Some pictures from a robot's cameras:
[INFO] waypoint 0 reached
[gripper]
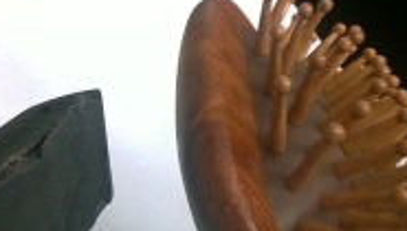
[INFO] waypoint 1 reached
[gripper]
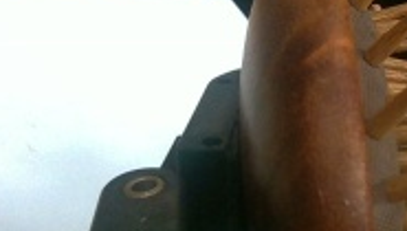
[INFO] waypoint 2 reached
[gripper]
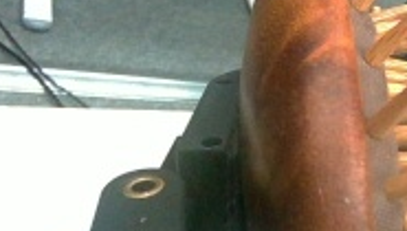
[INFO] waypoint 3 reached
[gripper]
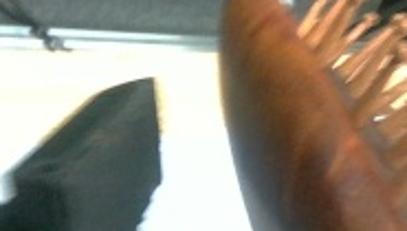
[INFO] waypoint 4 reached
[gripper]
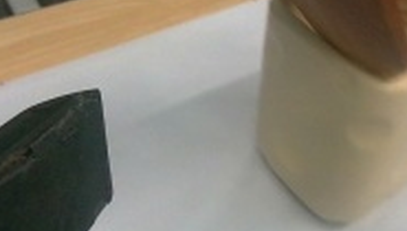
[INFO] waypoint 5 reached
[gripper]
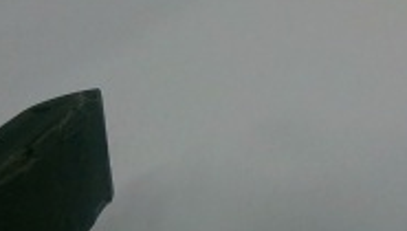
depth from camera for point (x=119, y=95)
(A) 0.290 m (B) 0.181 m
(B)

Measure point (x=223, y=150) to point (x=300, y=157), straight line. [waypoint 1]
0.019 m.

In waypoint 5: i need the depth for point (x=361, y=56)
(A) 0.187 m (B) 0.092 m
(A)

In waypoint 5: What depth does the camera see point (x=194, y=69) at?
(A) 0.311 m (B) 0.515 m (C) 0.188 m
(C)

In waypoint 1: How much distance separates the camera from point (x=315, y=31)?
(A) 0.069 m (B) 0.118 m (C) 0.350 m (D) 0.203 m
(A)

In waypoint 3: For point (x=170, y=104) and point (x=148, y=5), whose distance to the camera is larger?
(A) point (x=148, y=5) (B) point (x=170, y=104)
(A)

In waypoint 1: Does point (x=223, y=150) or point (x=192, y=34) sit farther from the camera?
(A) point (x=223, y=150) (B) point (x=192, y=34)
(B)

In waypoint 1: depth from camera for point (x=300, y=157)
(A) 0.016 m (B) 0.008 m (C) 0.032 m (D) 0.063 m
(D)

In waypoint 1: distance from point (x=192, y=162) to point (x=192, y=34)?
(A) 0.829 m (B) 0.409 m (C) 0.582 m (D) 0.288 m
(B)

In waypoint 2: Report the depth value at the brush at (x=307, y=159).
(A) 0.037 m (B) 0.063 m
(B)

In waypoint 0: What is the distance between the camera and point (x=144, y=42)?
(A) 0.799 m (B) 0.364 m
(B)

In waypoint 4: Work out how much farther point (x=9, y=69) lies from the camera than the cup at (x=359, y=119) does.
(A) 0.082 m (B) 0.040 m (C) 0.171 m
(C)

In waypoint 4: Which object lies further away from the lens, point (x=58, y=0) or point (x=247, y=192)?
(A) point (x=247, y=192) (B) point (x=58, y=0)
(B)

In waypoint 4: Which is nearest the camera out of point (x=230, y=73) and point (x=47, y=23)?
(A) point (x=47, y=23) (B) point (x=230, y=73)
(B)

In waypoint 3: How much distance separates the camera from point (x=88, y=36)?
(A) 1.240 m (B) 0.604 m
(A)

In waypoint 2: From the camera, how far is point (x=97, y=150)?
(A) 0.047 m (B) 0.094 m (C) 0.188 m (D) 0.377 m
(D)

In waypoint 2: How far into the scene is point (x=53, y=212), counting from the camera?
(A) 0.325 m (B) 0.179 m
(A)

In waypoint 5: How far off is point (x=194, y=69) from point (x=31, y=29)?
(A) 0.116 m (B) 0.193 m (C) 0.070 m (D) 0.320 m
(C)

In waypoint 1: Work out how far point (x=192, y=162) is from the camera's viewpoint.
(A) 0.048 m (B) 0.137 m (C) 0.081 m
(C)

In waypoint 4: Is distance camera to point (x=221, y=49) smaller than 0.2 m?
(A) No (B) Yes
(A)

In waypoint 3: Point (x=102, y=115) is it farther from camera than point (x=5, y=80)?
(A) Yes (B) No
(B)

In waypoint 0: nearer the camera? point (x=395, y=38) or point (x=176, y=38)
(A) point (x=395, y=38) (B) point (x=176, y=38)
(B)

